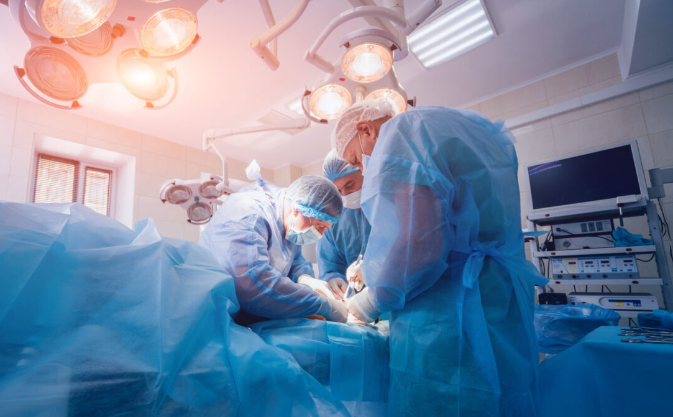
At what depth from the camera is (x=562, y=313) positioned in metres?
1.39

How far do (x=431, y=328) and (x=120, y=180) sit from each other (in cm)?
436

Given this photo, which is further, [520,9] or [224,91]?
[224,91]

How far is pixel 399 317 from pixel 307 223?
1.98 ft

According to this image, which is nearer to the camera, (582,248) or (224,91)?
(582,248)

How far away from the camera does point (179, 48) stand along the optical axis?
4.75ft

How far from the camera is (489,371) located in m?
0.74

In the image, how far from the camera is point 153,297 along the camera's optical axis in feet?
1.95

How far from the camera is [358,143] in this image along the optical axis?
4.47ft

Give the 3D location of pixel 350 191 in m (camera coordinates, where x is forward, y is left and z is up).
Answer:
(1.90, -0.08, 0.10)

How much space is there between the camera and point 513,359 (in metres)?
0.78

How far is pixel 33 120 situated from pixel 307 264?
3.37 meters

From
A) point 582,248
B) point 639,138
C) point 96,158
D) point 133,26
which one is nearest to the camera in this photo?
point 133,26

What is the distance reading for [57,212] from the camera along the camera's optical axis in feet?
2.03

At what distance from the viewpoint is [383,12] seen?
147cm

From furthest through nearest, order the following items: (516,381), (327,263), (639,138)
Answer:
(639,138) > (327,263) > (516,381)

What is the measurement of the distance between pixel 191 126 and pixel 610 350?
13.6 ft

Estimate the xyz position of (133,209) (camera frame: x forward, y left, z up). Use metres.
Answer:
(3.78, 2.27, -0.01)

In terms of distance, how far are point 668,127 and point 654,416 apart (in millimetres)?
2980

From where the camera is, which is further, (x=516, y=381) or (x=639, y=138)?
(x=639, y=138)

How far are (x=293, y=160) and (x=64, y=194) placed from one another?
9.41ft

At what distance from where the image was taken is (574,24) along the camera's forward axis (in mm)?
2757

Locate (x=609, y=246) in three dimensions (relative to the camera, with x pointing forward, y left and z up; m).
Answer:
(2.34, -1.84, -0.26)
